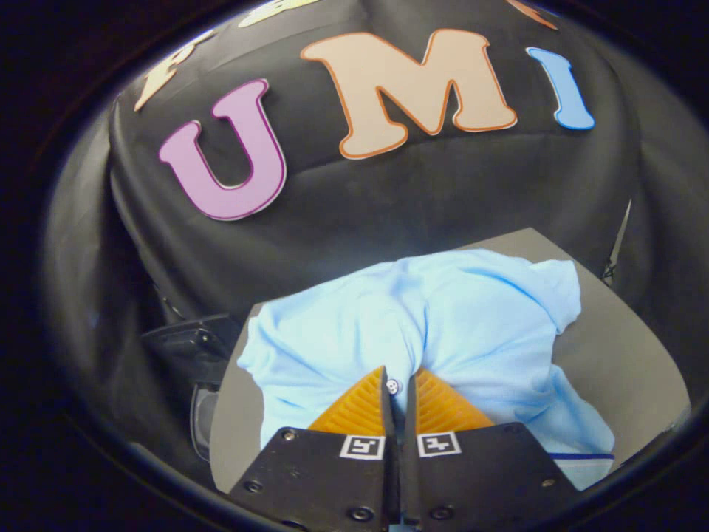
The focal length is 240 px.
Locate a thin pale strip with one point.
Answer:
[618,240]

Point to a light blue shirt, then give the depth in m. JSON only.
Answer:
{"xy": [433, 325], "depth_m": 0.143}

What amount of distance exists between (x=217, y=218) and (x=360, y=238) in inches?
12.90

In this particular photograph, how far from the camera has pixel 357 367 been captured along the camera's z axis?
13.8 centimetres

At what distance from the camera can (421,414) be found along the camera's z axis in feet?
0.271

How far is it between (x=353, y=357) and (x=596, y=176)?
2.159 ft

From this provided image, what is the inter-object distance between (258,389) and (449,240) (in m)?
0.454

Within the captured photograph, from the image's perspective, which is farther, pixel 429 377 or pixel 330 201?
pixel 330 201

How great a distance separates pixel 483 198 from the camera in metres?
0.406

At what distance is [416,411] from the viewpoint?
0.276 ft

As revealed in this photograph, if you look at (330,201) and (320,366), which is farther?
(330,201)

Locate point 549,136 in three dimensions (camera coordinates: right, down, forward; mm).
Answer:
(358, -309, 291)

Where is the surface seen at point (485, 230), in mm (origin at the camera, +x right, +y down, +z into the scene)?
(273, -89, 453)

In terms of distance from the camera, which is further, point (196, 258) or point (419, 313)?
point (196, 258)

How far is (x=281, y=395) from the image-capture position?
0.439ft

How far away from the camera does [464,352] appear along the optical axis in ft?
0.404

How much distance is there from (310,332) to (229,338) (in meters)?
0.249

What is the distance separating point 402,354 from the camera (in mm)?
130

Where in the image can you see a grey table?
[625, 355]

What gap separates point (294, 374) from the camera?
0.144 metres
